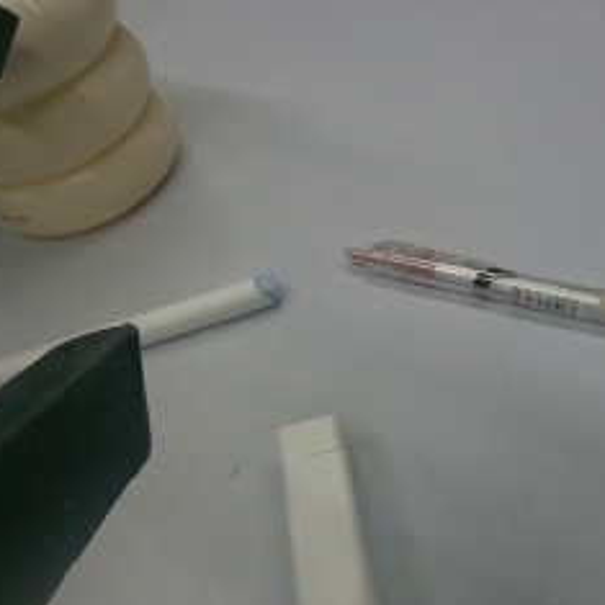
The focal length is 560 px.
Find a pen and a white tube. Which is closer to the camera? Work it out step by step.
Pen: at (395, 261), depth ≈ 21.3 cm
White tube: at (333, 585), depth ≈ 13.6 cm
Depths: 13.6 < 21.3
Closer to the camera: white tube
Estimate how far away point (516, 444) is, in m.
0.172
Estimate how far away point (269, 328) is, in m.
0.213
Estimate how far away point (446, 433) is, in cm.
17.7
